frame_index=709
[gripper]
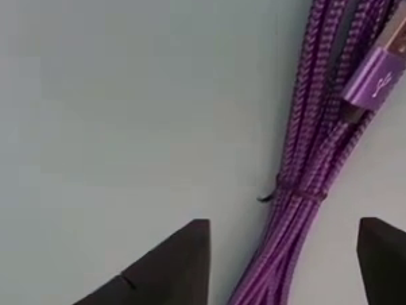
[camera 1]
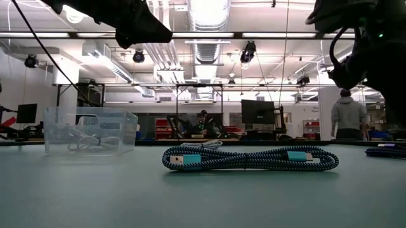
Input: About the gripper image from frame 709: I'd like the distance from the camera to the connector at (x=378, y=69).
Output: 11.4 cm
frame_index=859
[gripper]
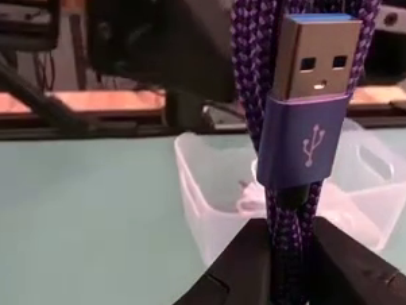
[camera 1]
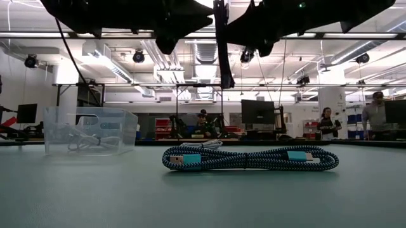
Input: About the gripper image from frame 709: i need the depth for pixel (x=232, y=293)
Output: 16.8 cm
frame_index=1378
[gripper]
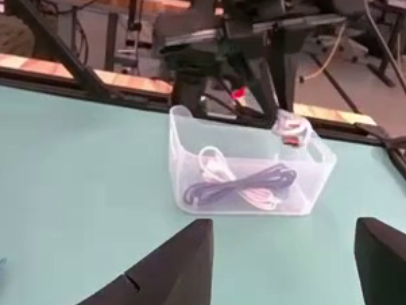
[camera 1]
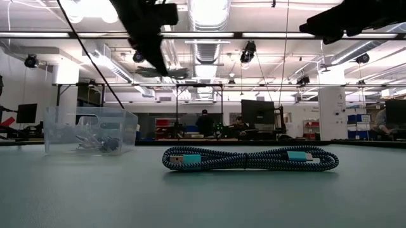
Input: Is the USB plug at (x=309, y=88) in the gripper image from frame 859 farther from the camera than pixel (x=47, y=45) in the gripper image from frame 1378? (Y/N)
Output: N
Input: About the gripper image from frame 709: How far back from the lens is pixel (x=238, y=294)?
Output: 16.2 cm
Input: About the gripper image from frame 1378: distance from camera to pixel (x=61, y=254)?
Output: 42.5 cm
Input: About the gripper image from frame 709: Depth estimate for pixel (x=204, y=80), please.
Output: 13.7 cm
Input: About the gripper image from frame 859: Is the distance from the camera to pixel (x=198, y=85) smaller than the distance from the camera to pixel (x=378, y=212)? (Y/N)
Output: Y
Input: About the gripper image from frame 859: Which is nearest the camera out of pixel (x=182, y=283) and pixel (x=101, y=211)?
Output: pixel (x=182, y=283)
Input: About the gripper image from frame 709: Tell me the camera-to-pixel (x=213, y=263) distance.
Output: 16.8 cm
